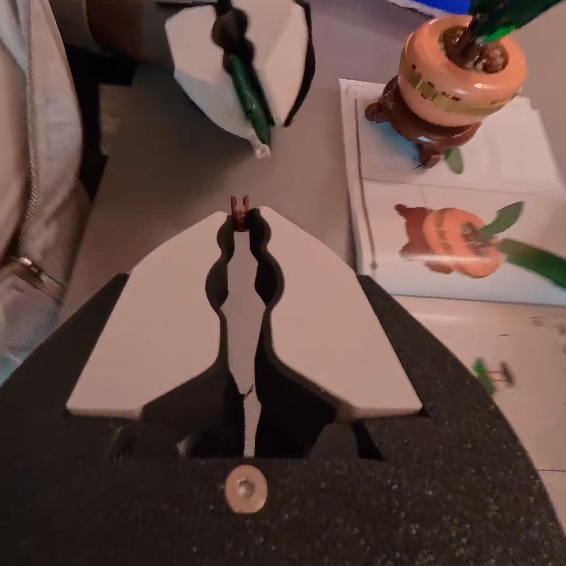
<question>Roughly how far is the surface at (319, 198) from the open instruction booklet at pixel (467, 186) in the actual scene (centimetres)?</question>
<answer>12.1 centimetres</answer>
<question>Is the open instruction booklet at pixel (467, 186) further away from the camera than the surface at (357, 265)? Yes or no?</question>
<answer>Yes</answer>
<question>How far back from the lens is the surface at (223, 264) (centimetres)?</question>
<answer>9.8 centimetres</answer>
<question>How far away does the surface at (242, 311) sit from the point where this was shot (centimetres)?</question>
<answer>23.0 centimetres</answer>
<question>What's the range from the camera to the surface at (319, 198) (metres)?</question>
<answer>0.266 metres</answer>
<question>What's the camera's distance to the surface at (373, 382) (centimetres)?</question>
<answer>7.3 centimetres</answer>
